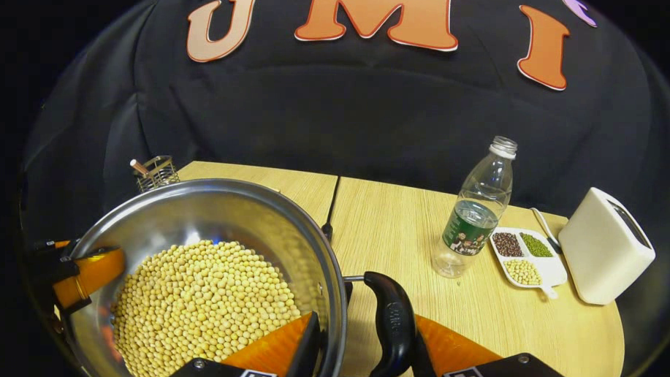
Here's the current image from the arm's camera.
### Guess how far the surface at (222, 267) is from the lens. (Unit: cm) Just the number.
20.4

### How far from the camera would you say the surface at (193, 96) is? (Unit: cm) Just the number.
51.7

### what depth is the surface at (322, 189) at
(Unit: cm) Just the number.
49.7

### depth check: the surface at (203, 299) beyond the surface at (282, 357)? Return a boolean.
true

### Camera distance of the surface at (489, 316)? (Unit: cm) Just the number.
21.8

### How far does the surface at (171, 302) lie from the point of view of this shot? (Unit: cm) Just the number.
15.8

